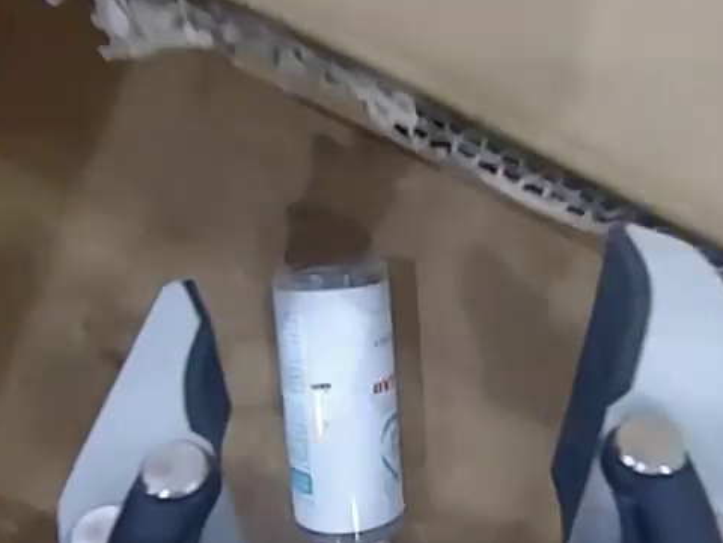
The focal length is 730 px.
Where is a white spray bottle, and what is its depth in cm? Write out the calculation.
Pixel: (336, 421)
Edge pixels: (286, 458), (400, 449)
Size in the image = √((400 − 286)² + (458 − 449)²) = 114 px
True size ≈ 3.7 cm
Depth = focal length × true size ÷ size in the image = 730 × 3.7 ÷ 114 = 23.7 cm
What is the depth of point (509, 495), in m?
0.280
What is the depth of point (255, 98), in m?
0.260
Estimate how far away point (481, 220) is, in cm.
26.4
